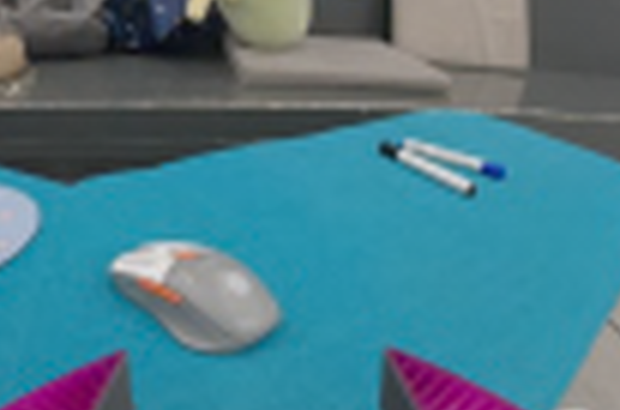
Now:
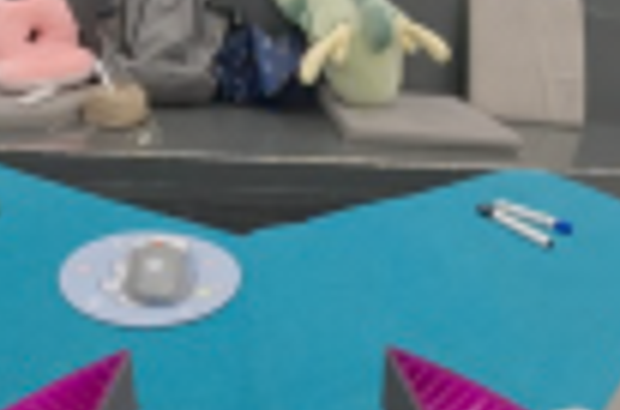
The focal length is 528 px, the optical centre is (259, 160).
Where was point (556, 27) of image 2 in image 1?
out of view
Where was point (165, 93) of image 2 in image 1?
[48, 43]
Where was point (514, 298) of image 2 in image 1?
[411, 259]
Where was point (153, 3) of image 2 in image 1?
out of view
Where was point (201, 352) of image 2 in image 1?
out of view
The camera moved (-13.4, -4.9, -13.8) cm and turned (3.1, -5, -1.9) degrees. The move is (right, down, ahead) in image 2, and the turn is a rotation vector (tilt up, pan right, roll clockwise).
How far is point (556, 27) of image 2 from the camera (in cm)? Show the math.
Same point in image 1: out of view, so can't triangulate
Depth by eye: about 150.8 cm
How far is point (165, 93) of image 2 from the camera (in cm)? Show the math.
Same point in image 1: (48, 43)
Lens distortion: too large to triangulate
Depth by eye: about 133.2 cm
